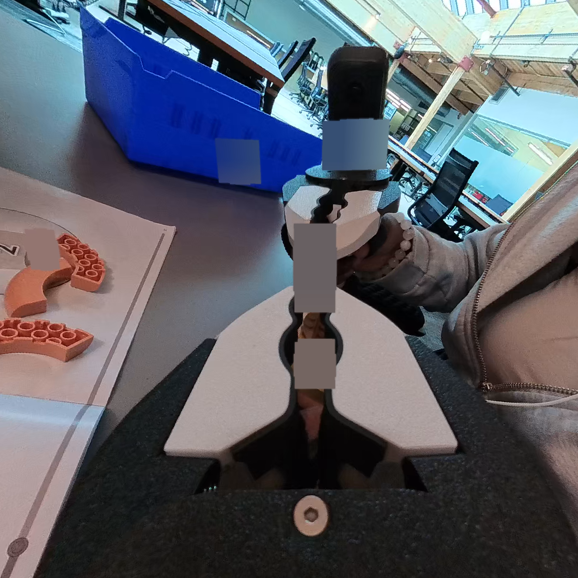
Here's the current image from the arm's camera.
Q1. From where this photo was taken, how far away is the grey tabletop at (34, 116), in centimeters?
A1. 35.8

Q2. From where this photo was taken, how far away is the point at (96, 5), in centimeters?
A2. 413.5

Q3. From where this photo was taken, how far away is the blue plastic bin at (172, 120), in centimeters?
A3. 35.4

